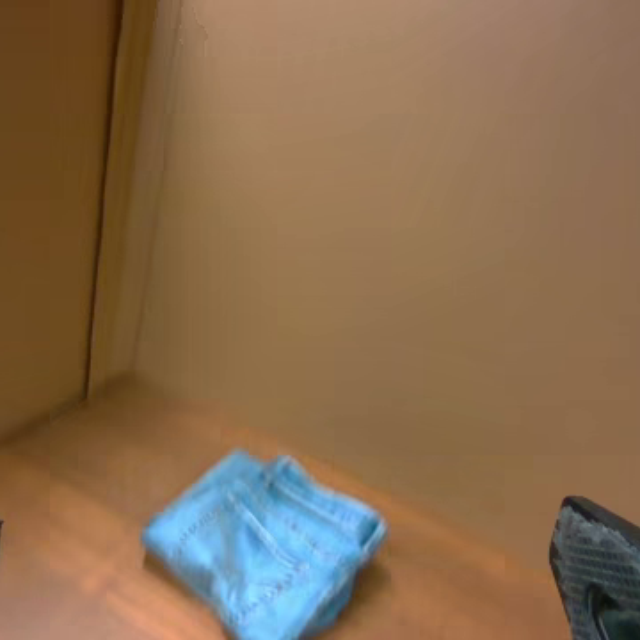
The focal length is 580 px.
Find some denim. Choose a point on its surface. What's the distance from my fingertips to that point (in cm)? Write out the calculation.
Where the fingertips would meet: pixel (272, 525), depth ≈ 9.5 cm
Denim: pixel (267, 541), depth ≈ 67.3 cm
Forward = object depth − fingertip depth = 67.3 − 9.5 = 57.8 cm
Right of the fingertips ≈ -1.1 cm
Down from the fingertips ≈ 22.4 cm
Distance = √(forward² + right² + down²) = √(57.8² + (-1.1)² + 22.4²) = 62.0 cm
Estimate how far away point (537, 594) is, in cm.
74.7
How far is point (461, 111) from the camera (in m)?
0.654
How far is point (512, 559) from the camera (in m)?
0.792
